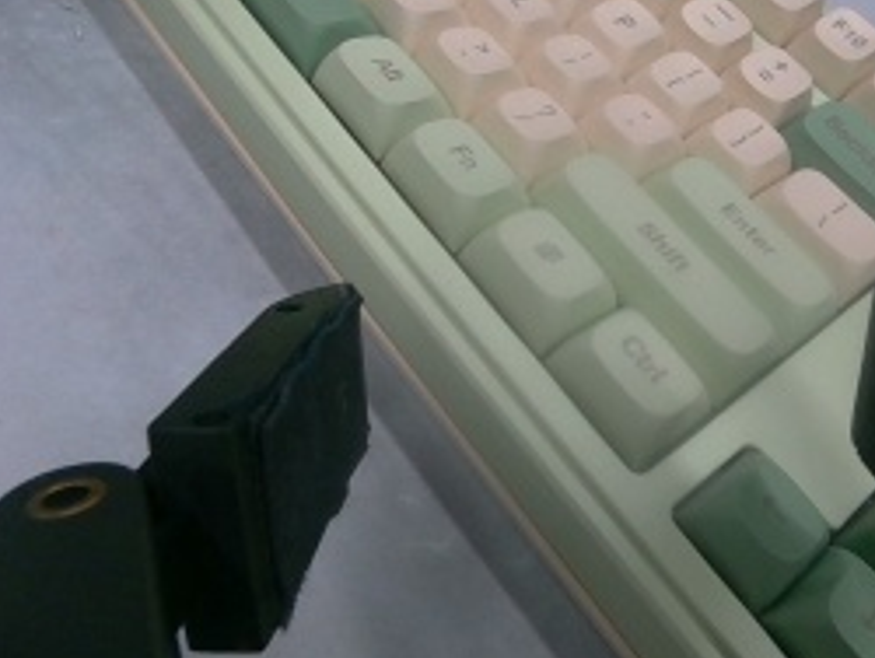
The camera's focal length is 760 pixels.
Q1. Which sits in front relative to the camera, the keyboard @ [610, 152] or the Ctrl key @ [617, 365]? Answer in JSON.
A1. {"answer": "Ctrl key"}

Q2. Could you tell me the width of the Ctrl key @ [617, 365] in cm? No need to be exact. Answer in JSON.
A2. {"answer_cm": 2}

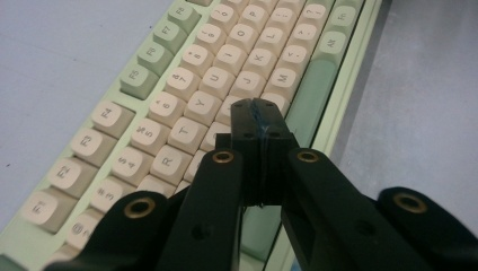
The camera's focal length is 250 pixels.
Q3. Which sits in front relative to the camera, the Ctrl key @ [49, 206] or the keyboard @ [228, 51]? Answer in JSON.
A3. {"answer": "Ctrl key"}

